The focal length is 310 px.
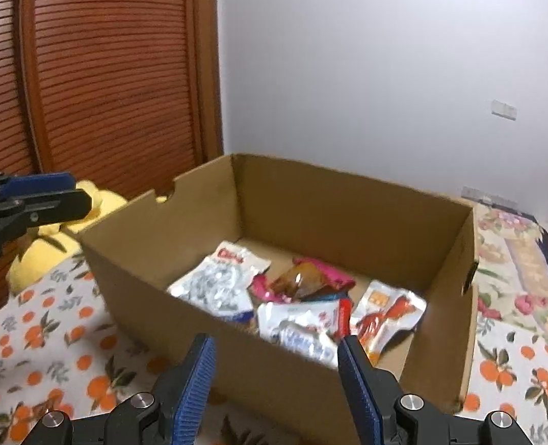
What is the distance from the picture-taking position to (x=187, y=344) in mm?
198

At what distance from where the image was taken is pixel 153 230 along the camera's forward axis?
31.3 centimetres

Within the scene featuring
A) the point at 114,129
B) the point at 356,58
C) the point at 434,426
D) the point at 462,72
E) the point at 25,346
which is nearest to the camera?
the point at 434,426

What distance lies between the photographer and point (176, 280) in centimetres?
34.9

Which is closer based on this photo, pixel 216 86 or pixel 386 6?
pixel 386 6

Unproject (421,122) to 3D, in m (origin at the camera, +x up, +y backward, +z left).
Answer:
(0.637, -1.717, -0.898)

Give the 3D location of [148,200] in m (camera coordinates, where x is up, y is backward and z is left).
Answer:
(0.025, -0.302, 0.127)

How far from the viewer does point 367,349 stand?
0.255 metres

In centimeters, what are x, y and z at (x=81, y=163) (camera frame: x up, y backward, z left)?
(19.0, -80.0, 56.8)

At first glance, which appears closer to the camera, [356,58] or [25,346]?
[25,346]

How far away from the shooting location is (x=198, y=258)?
377 millimetres

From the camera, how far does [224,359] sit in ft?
0.586

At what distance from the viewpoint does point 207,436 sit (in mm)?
199

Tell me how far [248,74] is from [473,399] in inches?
87.97

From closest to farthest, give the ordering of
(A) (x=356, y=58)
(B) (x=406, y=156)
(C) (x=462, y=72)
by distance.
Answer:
(C) (x=462, y=72) < (A) (x=356, y=58) < (B) (x=406, y=156)

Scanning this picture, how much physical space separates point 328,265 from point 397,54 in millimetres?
1737

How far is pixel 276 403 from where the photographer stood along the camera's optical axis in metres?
0.177

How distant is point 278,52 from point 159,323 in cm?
207.8

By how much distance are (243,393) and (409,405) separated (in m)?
0.155

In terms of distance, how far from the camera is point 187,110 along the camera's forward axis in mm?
1189

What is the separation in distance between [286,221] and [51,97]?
75.4cm

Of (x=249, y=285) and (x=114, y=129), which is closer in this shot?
(x=249, y=285)
